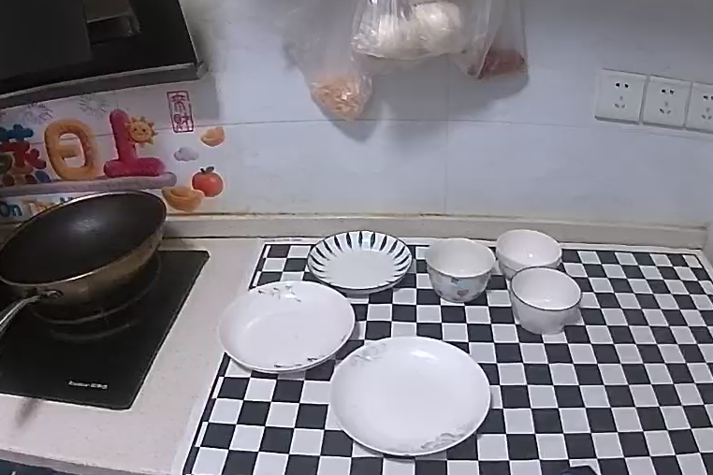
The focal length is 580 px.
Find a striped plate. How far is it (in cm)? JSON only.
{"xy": [359, 263], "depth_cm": 101.1}
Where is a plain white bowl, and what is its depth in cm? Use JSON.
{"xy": [520, 251], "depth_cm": 91.4}
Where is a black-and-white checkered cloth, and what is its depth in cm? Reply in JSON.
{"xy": [661, 394], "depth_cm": 70.9}
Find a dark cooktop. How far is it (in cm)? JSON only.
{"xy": [94, 360], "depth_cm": 86.9}
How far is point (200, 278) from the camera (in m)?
1.027
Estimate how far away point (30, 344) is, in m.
0.910
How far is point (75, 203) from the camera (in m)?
1.026
